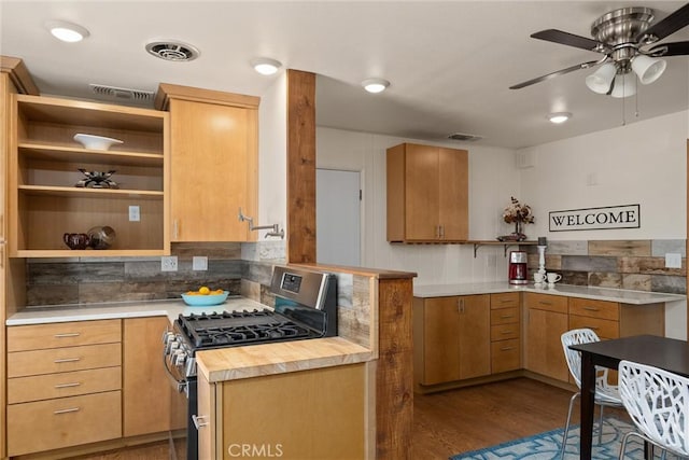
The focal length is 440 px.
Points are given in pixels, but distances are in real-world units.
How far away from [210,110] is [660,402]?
9.85 feet

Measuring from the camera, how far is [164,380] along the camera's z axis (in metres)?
2.83

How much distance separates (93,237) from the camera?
301 centimetres

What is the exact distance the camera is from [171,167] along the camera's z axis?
2959mm

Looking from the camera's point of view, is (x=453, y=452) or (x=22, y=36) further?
(x=453, y=452)

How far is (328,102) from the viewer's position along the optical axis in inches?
129

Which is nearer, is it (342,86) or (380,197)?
(342,86)

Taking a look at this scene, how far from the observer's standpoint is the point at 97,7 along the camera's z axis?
1.90 metres

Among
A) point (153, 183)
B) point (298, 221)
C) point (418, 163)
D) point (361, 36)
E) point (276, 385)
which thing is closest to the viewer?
point (276, 385)

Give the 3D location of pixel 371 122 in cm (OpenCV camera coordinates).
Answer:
(24, -93, 382)

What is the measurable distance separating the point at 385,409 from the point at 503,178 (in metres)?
3.68

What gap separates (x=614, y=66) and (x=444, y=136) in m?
2.30

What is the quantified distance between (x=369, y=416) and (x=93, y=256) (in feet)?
7.36

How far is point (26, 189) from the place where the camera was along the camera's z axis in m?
2.71

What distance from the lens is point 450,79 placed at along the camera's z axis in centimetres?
278

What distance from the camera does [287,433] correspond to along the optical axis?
166 centimetres

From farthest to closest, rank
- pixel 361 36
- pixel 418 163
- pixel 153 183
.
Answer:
pixel 418 163 → pixel 153 183 → pixel 361 36

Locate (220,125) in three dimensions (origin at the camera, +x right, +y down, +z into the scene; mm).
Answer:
(-868, -729, 3100)

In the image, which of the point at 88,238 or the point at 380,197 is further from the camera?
the point at 380,197

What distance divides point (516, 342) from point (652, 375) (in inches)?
95.4

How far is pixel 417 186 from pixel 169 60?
2374 mm

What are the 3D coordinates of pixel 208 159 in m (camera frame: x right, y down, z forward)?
(-0.94, -0.48, 3.07)

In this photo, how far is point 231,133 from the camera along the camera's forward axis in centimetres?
313
